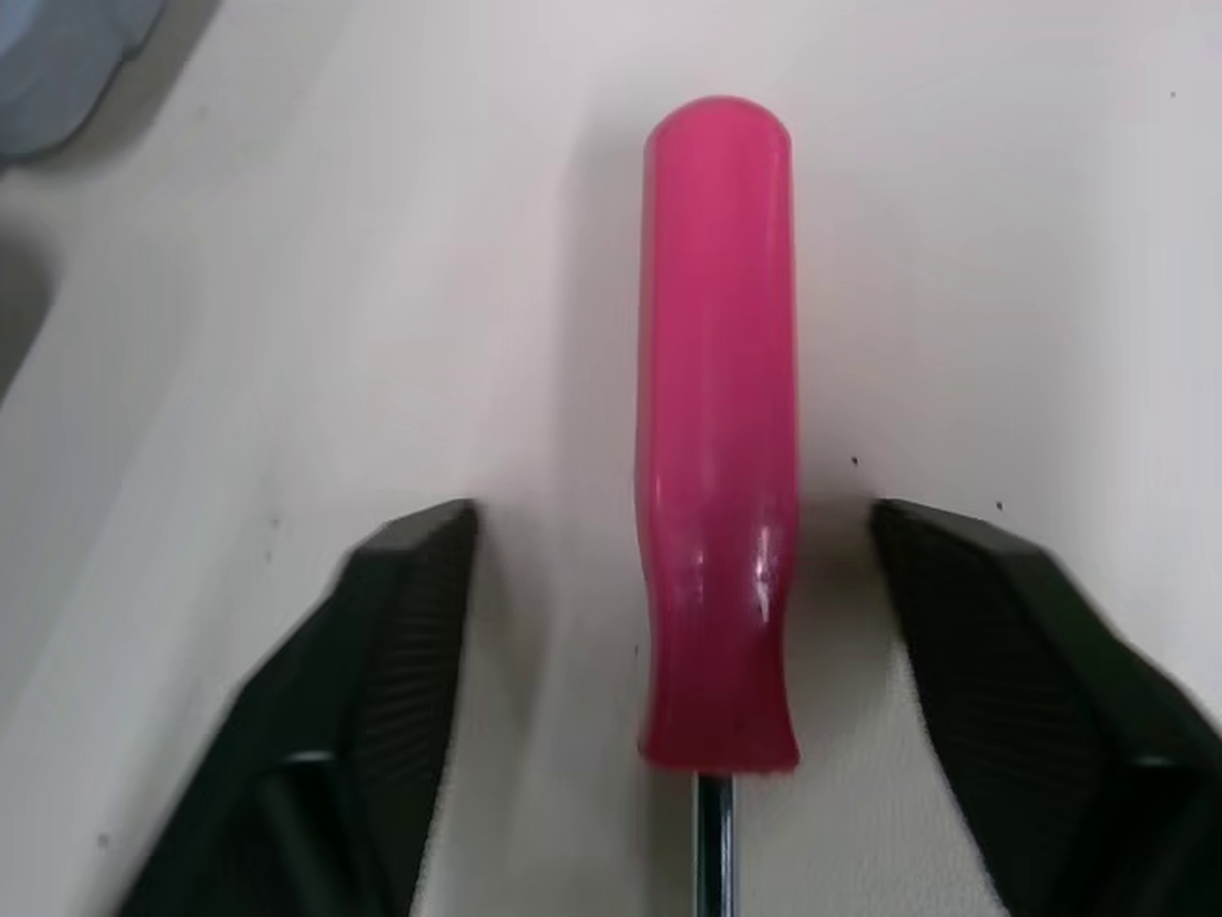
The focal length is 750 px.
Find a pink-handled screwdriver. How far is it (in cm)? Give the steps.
Location: (720, 421)
Opposite edges: (636, 507), (799, 507)
Apparent size = 799 - 636 = 163 px
Real size ≈ 2.0 cm
Distance = focal length × real size / apparent size = 750 × 2.0 / 163 = 9.2 cm
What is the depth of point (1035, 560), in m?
0.073
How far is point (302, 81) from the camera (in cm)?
11.7
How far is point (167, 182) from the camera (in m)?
0.112
